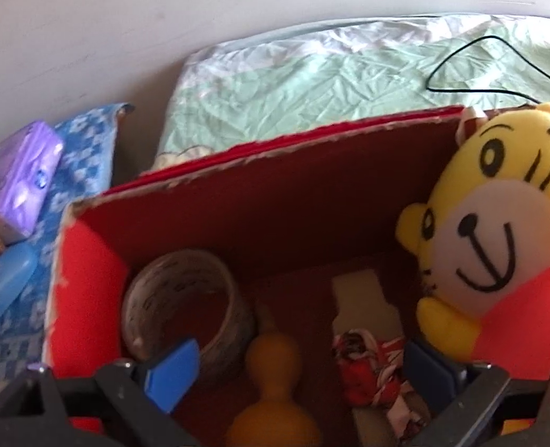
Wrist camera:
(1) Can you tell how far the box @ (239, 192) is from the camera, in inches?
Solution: 8.6
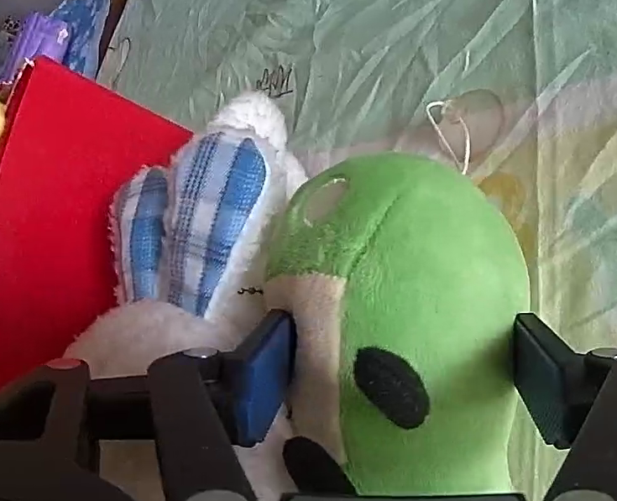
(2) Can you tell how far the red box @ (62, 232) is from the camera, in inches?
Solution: 8.4
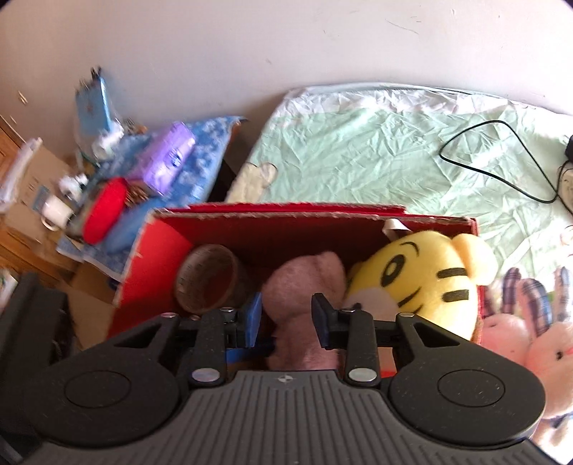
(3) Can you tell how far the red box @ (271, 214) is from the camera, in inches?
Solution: 7.8
